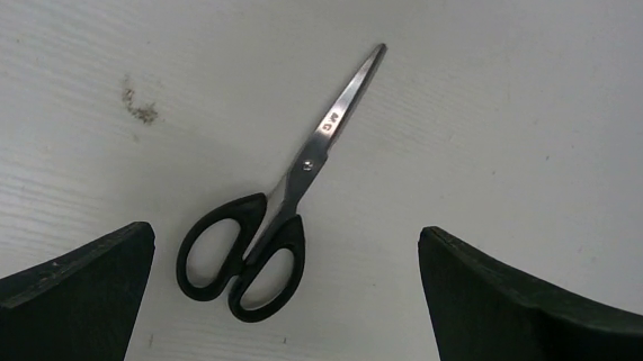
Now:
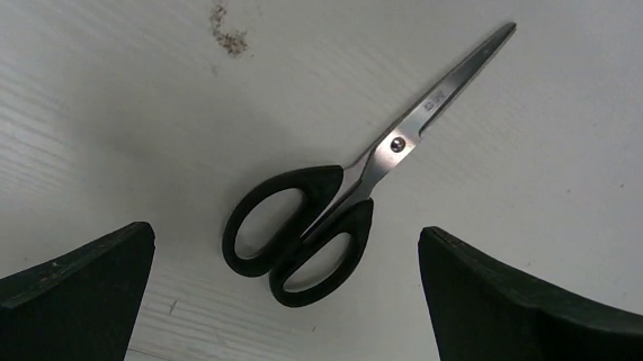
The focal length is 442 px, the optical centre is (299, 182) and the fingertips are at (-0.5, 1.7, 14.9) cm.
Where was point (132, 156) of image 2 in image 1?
[87, 220]
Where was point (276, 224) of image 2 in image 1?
[221, 252]
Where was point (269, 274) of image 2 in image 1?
[227, 298]
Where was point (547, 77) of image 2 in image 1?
[433, 79]
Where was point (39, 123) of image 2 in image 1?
[9, 207]
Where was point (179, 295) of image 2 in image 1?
[154, 329]
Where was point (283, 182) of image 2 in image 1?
[215, 216]
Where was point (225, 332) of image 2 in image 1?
[204, 356]
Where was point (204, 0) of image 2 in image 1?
[114, 87]
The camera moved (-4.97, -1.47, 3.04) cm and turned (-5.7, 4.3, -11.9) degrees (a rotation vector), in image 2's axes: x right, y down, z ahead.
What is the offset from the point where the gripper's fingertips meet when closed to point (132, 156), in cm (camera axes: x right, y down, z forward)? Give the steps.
In image 1: (87, 220)
Lens distortion: small
Corrected for the turn = (87, 220) rotated by (5.7, -4.3, 11.9) degrees = (46, 127)
Disparity in x = 46 - 132 = -86 px
Pixels from centre = 46 - 299 = -253 px
Depth = (focal length * move right - pixels from centre * move ahead) / disparity = (442 * (-4.97) - (-253) * 3.04) / (-86) = (-2196.74 - (-769.12)) / (-86) = -1427.62 / (-86) = 16.6 cm
Right of the camera = (x - centre x) * depth / focal length = (132 - 299) * 16.6 / 442 = -6.3 cm
Down from the camera = (y - centre y) * depth / focal length = (156 - 182) * 16.6 / 442 = -1.0 cm
Offset = (right, down, depth) - fingertips = (-6.3, -1.0, 16.6) - (-0.5, 1.7, 14.9) = (-5.8, -2.7, 1.7) cm
Between the fingers? no
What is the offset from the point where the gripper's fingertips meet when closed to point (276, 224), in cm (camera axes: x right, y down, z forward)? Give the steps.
In image 1: (221, 252)
Lens distortion: small
Corrected for the turn = (221, 252) rotated by (5.7, -4.3, 11.9) degrees = (179, 187)
Disparity in x = 179 - 276 = -97 px
Pixels from centre = 179 - 299 = -120 px
Depth = (focal length * move right - pixels from centre * move ahead) / disparity = (442 * (-4.97) - (-120) * 3.04) / (-97) = (-2196.74 - (-364.8)) / (-97) = -1831.94 / (-97) = 18.9 cm
Right of the camera = (x - centre x) * depth / focal length = (276 - 299) * 18.9 / 442 = -1.0 cm
Down from the camera = (y - centre y) * depth / focal length = (224 - 182) * 18.9 / 442 = 1.8 cm
Offset = (right, down, depth) - fingertips = (-1.0, 1.8, 18.9) - (-0.5, 1.7, 14.9) = (-0.5, 0.1, 4.0) cm
Between the fingers? no
